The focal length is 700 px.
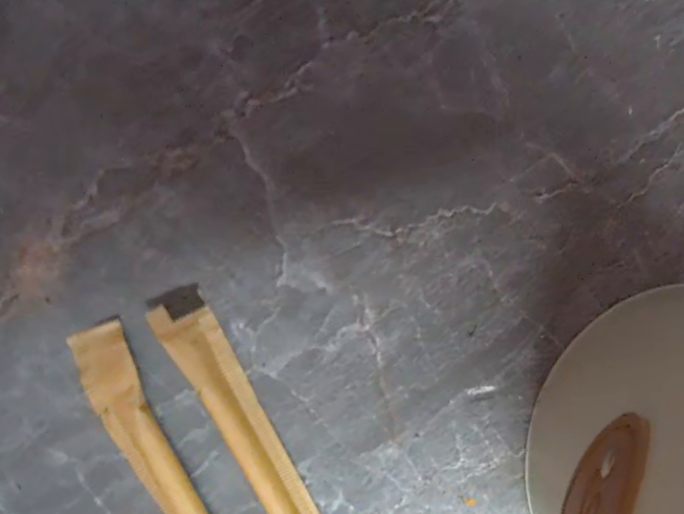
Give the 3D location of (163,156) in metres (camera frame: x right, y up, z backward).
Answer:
(-0.043, 0.023, -0.218)

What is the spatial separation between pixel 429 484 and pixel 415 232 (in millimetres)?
70

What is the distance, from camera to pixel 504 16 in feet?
0.675

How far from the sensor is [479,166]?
0.679ft

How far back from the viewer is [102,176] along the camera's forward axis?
8.67 inches

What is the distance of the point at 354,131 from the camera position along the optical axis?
0.211 m

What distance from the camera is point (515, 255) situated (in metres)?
0.206

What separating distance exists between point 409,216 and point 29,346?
0.105m

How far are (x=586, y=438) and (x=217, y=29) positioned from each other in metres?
0.141

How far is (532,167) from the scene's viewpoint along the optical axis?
205 millimetres

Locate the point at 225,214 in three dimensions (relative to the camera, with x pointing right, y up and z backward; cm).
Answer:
(-2.8, 0.9, -21.6)

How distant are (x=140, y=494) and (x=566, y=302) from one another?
0.430ft

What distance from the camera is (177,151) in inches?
8.56

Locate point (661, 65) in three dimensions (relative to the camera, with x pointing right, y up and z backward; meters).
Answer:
(0.092, 0.054, -0.200)

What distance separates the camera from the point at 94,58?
0.220 meters

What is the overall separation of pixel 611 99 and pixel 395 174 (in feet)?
0.217

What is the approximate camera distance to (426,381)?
20.9 centimetres

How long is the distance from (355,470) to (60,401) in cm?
7.9
